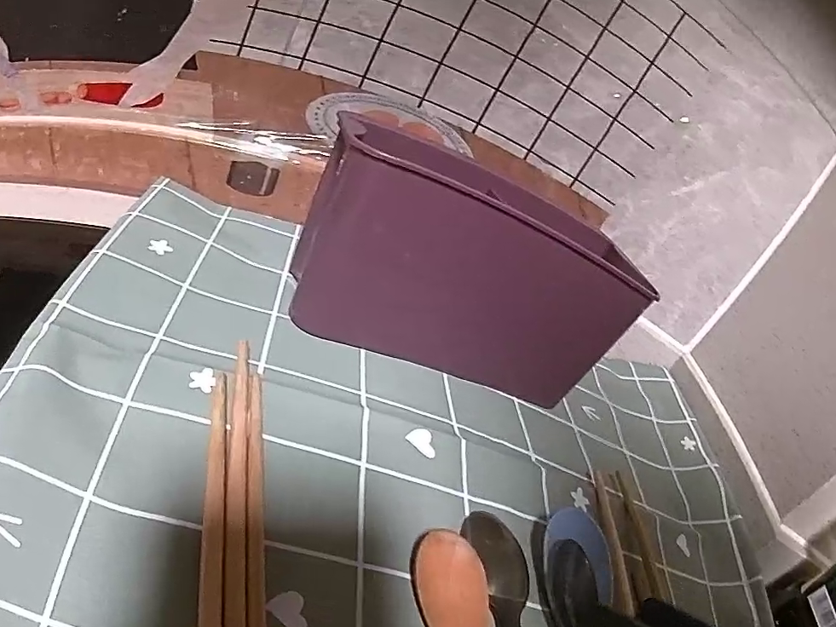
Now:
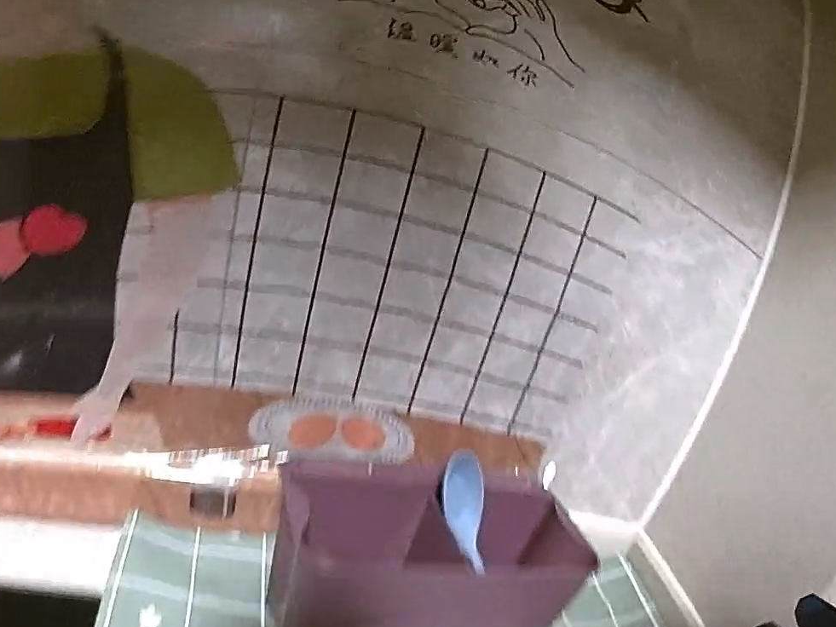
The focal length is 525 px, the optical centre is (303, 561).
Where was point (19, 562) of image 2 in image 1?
[32, 208]
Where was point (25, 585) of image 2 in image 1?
[33, 219]
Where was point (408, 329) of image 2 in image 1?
[486, 56]
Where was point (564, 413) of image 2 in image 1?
[631, 188]
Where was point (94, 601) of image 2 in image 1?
[103, 229]
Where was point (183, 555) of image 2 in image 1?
[211, 215]
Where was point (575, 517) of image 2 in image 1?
hidden
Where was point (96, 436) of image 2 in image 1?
[146, 102]
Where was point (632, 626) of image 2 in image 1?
[672, 429]
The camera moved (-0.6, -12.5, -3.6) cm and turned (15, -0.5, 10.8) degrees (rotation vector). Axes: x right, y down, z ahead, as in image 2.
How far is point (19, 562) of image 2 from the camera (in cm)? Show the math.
Same point in image 1: (32, 208)
Lens distortion: too large to triangulate
Depth by eye ≈ 33.9 cm
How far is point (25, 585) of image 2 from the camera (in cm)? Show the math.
Same point in image 1: (33, 219)
Lens distortion: too large to triangulate
Depth by eye ≈ 32.1 cm
